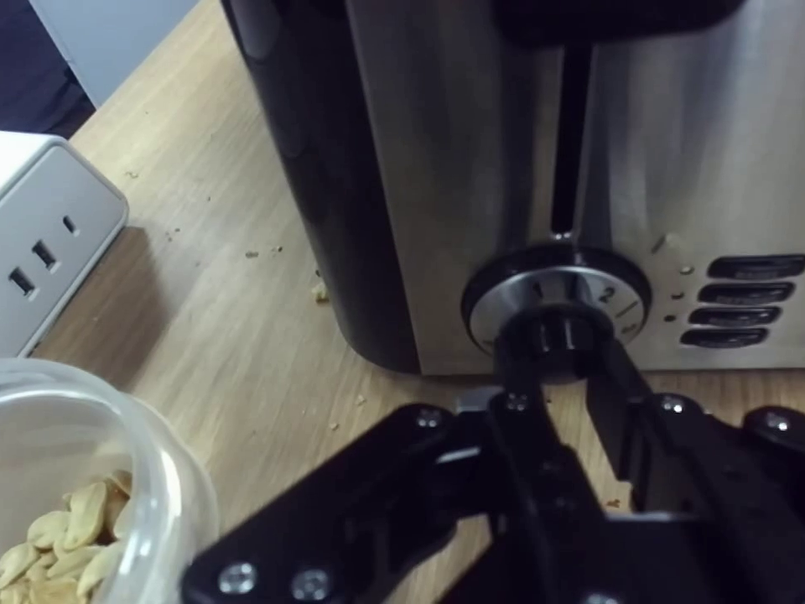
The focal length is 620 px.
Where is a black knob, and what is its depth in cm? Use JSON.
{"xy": [560, 330], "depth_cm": 15.3}
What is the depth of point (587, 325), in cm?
15.5
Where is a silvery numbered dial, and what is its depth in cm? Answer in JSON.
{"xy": [494, 305], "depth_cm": 15.6}
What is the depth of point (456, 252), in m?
0.15
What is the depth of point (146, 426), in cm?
13.7
